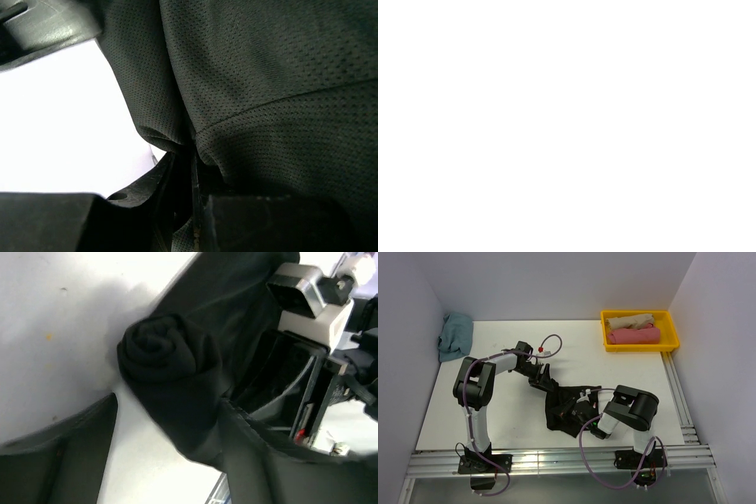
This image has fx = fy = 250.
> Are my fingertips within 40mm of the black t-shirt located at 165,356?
yes
